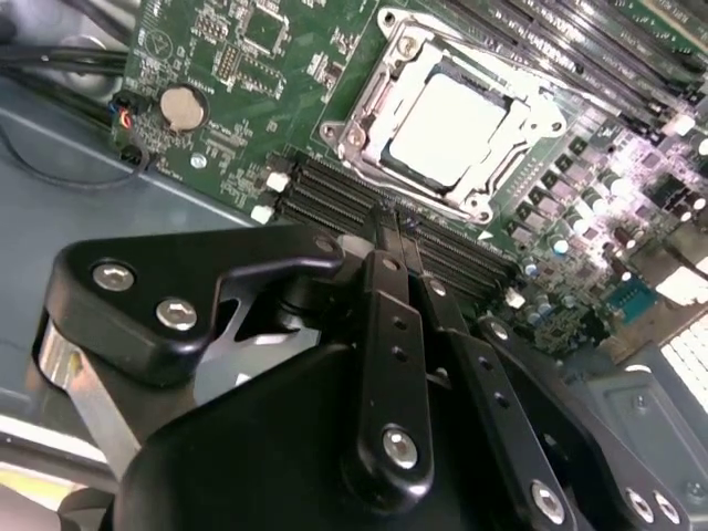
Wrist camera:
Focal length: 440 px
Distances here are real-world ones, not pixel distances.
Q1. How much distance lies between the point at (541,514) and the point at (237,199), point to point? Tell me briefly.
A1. Roughly 8.2 in in a straight line.

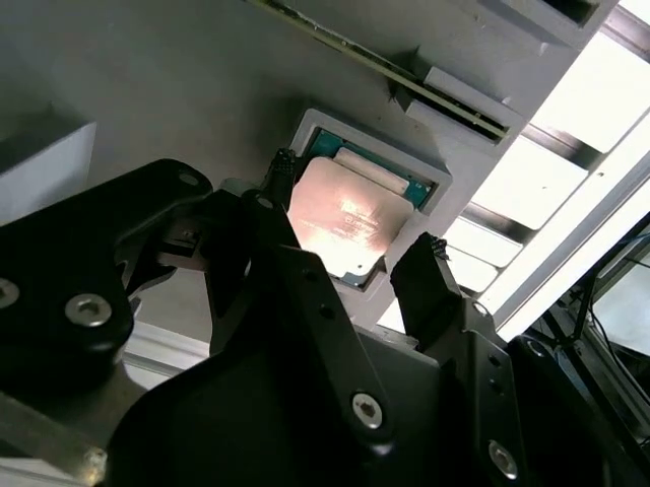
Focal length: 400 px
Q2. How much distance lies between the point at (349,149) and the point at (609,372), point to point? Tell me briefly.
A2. Roughly 45.9 in in a straight line.

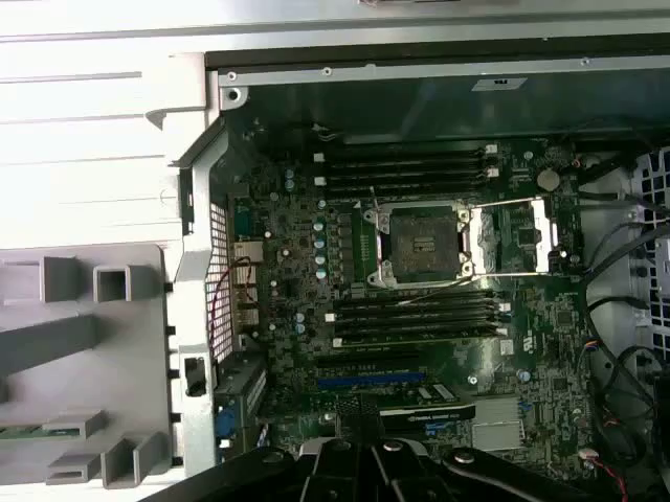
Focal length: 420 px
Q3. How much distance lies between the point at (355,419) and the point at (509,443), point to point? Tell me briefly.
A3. Roughly 11.1 in in a straight line.

